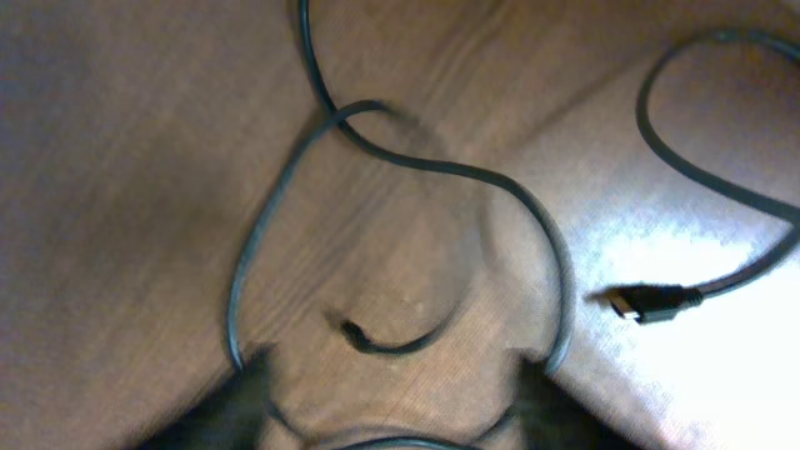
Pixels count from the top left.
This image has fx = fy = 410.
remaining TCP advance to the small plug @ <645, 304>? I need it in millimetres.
It's 123 millimetres.
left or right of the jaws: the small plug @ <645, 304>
My answer: right.
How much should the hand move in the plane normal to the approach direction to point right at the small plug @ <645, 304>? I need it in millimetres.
The gripper should go 144 millimetres right and 69 millimetres down.
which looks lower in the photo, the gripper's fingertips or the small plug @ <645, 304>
In the photo, the gripper's fingertips appear lower than the small plug @ <645, 304>.
